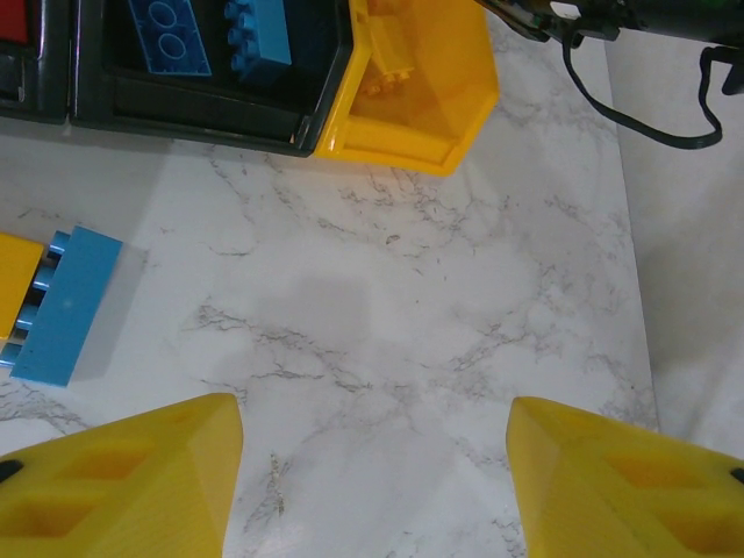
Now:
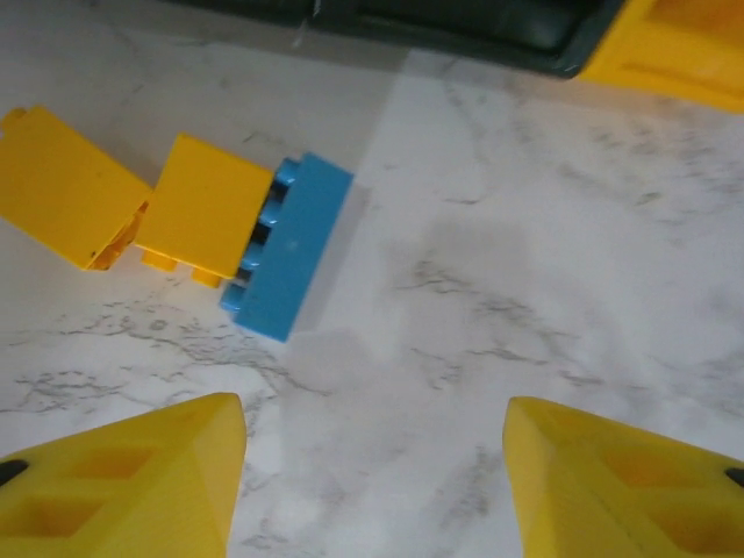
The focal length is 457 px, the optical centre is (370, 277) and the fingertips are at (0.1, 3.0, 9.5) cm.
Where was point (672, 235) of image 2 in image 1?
[414, 265]
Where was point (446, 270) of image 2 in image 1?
[225, 311]
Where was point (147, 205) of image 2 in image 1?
out of view
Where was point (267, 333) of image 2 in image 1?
[48, 381]
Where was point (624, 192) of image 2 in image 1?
[373, 236]
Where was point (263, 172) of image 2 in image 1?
[35, 244]
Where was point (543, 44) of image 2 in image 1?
[281, 133]
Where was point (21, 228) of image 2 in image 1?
out of view
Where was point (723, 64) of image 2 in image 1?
[416, 144]
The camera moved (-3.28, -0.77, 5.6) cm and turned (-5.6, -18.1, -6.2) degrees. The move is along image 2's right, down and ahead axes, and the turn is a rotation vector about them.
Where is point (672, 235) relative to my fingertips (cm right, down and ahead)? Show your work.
Same point in image 1: (414, 265)
Lens distortion: small
With the camera's turn undone = (414, 265) rotated by (5.6, 18.1, 6.2) degrees = (574, 230)
Parallax in x = 574 - 672 = -98 px
Pixels from centre = 574 - 370 = 204 px
Depth = (focal length * move right - pixels from centre * move ahead) / parallax = (457 * (-3.28) - 204 * 5.6) / (-98) = (-1498.96 - 1142.4) / (-98) = -2641.36 / (-98) = 27.0 cm
Right of the camera: about 18.1 cm
Down from the camera: about -2.5 cm
From the fingertips = (right, down, depth) - fingertips = (18.1, -2.5, 27.0) - (0.1, 3.0, 9.5) = (18.0, -5.5, 17.5) cm
Between the fingers? no
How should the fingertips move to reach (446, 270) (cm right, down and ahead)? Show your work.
Same point in image 1: (225, 311)
Lens distortion: small
With the camera's turn undone = (225, 311) rotated by (5.6, 18.1, 6.2) degrees = (374, 258)
Parallax in x = 374 - 446 = -72 px
Pixels from centre = 374 - 370 = 4 px
Depth = (focal length * move right - pixels from centre * move ahead) / parallax = (457 * (-3.28) - 4 * 5.6) / (-72) = (-1498.96 - 22.4) / (-72) = -1521.36 / (-72) = 21.1 cm
Right of the camera = (x - centre x) * depth / focal length = (446 - 370) * 21.1 / 457 = 3.5 cm
Down from the camera = (y - centre y) * depth / focal length = (270 - 277) * 21.1 / 457 = -0.3 cm
From the fingertips = (right, down, depth) - fingertips = (3.5, -0.3, 21.1) - (0.1, 3.0, 9.5) = (3.4, -3.3, 11.6) cm
Between the fingers? no
